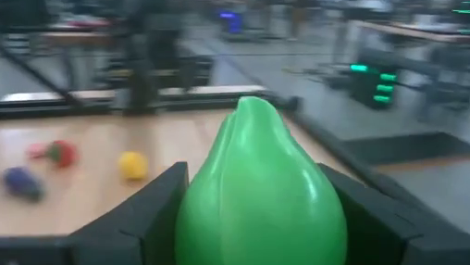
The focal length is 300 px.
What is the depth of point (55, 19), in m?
2.058
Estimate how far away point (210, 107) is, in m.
0.806
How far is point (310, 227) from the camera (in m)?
0.068
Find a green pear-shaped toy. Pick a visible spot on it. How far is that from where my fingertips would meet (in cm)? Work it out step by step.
Where the fingertips would meet: pixel (244, 181), depth ≈ 10.9 cm
Green pear-shaped toy: pixel (260, 231), depth ≈ 6.8 cm
Forward = object depth − fingertip depth = 6.8 − 10.9 = -4.1 cm
Right of the fingertips ≈ 0.0 cm
Down from the fingertips ≈ 0.4 cm
Total distance = √(forward² + right² + down²) = √((-4.1)² + 0.0² + 0.4²) = 4.1 cm
